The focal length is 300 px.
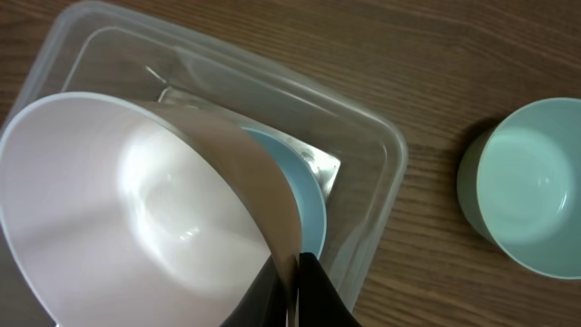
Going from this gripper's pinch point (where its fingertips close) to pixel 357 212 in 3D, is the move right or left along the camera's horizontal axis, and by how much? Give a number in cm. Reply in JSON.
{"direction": "right", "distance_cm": 5.6}

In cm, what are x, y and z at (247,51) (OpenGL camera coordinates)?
(-3.3, 9.1, -24.1)

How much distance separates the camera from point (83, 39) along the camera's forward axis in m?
0.151

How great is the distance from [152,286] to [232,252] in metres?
0.043

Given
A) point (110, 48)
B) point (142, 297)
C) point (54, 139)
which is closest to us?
point (54, 139)

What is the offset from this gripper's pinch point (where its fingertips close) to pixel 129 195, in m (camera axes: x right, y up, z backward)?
(-0.075, 0.019, -0.044)

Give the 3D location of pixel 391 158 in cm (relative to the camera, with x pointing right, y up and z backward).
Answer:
(8.4, 0.3, -23.8)

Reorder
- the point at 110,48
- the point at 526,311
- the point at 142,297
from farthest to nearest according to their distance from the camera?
the point at 526,311 > the point at 110,48 > the point at 142,297

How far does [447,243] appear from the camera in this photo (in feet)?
0.776

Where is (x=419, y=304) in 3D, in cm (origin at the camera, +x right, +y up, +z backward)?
(10.6, -11.4, -23.4)

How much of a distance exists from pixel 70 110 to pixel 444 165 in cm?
24.7

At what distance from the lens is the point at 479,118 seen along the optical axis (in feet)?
0.793

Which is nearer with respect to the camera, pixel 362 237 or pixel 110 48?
pixel 110 48

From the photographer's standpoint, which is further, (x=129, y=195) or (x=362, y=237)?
(x=362, y=237)

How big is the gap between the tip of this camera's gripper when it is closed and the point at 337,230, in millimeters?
148

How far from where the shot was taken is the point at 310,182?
18.2 centimetres

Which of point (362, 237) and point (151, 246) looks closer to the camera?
point (151, 246)

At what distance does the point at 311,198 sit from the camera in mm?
180

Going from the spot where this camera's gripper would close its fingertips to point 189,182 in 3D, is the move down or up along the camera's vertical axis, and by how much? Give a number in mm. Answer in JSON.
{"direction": "up", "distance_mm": 26}

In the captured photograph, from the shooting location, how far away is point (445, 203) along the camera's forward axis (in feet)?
0.781

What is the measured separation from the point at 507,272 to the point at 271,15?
0.934 feet

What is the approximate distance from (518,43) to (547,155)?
97 millimetres

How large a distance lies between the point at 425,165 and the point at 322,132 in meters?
0.088

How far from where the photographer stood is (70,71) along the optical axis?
0.511 feet

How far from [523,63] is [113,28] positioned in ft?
0.990

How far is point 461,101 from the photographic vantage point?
242 millimetres

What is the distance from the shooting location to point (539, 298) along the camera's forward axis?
0.769 feet
